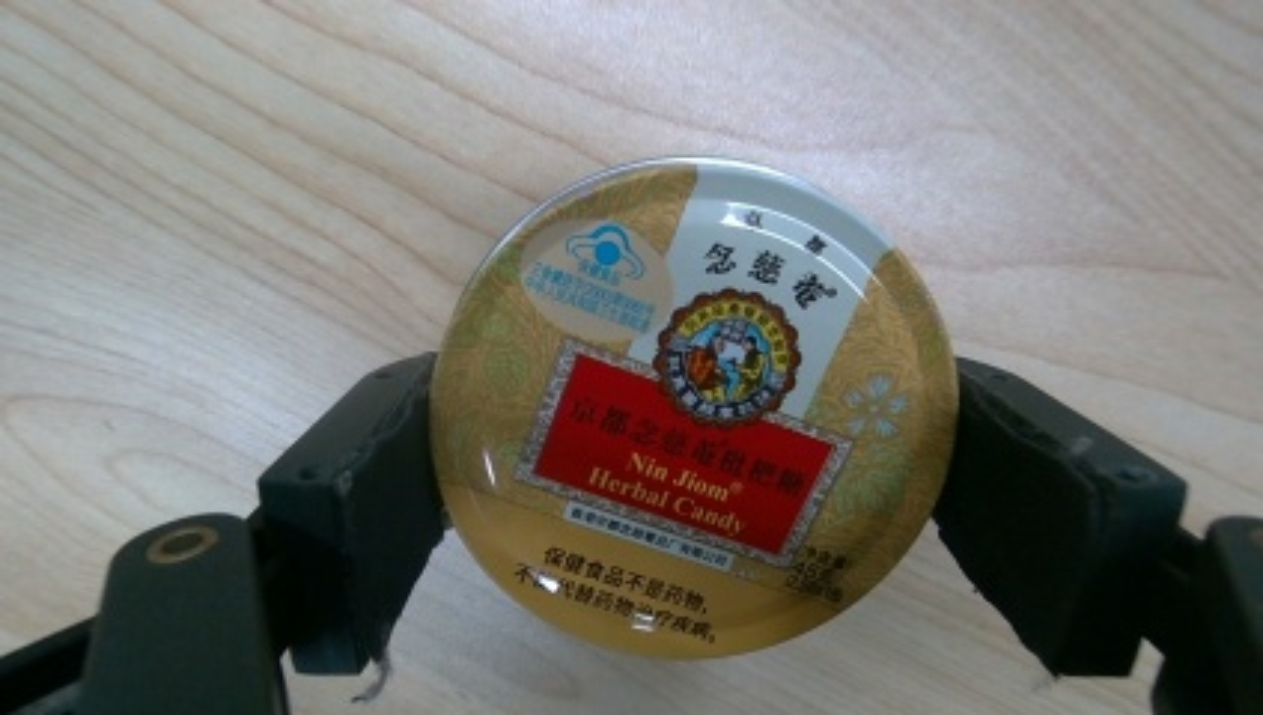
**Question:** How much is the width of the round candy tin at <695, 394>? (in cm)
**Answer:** 6.0

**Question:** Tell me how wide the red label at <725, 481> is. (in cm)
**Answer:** 1.2

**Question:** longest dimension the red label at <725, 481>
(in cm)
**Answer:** 3.1

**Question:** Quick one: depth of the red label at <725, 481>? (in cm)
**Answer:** 7.5

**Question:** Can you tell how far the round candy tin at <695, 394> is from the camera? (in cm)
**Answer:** 7.2

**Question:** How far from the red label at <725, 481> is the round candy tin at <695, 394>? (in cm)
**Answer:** 1.1

